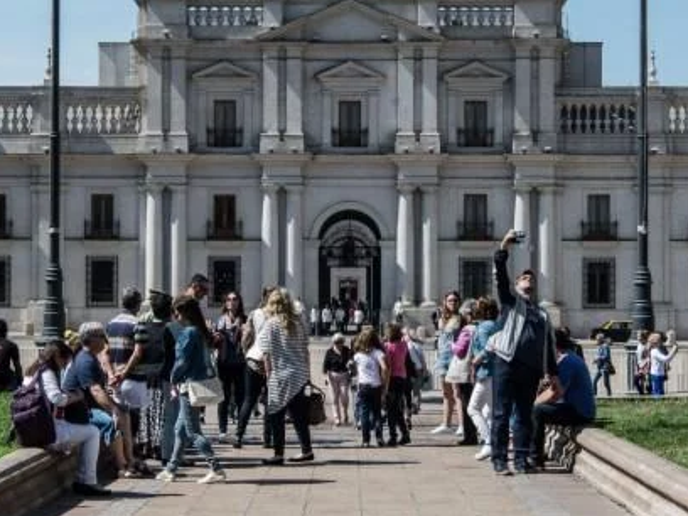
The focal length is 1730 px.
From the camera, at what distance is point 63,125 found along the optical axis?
203ft

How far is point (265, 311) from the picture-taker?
58.6ft

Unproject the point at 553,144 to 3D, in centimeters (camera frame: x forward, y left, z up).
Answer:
(6168, -747, 405)

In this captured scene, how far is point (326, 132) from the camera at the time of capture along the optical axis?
62.0 meters

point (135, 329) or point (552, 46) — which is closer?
point (135, 329)

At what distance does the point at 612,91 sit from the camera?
62163 mm

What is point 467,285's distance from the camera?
61335 mm

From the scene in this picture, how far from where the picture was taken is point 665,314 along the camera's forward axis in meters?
60.7

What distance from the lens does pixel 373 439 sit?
21504 millimetres

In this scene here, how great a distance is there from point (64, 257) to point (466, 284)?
14.2 metres

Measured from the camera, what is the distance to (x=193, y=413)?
16.8 meters

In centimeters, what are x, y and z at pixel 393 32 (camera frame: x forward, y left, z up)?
(6165, -177, 802)

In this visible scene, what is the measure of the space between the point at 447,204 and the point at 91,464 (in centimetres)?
4695

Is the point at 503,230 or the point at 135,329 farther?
the point at 503,230

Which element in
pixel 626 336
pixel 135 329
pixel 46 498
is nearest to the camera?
pixel 46 498

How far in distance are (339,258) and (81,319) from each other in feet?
31.4

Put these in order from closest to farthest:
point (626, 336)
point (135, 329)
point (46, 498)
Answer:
point (46, 498) < point (135, 329) < point (626, 336)

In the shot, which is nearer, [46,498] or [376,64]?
[46,498]

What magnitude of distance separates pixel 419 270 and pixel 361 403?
40.3 m

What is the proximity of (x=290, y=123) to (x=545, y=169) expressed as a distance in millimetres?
9177

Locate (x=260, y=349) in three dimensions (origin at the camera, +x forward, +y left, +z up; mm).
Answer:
(17595, 851, -936)

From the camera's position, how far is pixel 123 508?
46.6ft

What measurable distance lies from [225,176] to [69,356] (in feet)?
148
